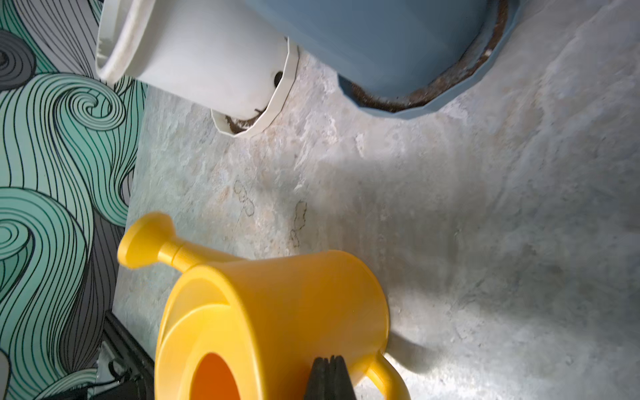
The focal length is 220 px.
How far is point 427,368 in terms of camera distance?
0.162m

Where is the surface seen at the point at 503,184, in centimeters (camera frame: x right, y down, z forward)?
(10.7, -0.7, 13.6)

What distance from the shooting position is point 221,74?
0.690 feet

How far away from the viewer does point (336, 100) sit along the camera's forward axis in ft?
0.673

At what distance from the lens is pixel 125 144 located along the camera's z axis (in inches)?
22.30

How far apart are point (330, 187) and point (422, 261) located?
0.096 meters

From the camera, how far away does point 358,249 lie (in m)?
0.193

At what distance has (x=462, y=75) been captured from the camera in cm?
14.6

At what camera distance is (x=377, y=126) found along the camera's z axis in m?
0.181

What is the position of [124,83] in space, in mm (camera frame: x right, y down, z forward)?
(-500, -264, 554)

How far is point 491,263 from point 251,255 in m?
0.242

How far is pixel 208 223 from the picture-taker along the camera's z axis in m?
0.337

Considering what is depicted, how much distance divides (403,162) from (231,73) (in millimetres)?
178

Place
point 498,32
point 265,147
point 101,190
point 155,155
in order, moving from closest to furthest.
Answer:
point 498,32
point 265,147
point 155,155
point 101,190

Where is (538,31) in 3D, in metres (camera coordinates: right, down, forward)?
(0.119, -0.087, 0.125)

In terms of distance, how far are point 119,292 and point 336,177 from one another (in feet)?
2.245

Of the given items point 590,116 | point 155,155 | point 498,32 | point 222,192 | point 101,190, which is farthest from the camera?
point 101,190

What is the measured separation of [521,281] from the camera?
5.17 inches

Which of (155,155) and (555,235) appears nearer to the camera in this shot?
(555,235)

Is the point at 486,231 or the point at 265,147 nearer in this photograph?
the point at 486,231

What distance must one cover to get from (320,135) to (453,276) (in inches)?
6.05

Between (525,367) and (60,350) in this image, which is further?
(60,350)

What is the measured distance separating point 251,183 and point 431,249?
0.691ft
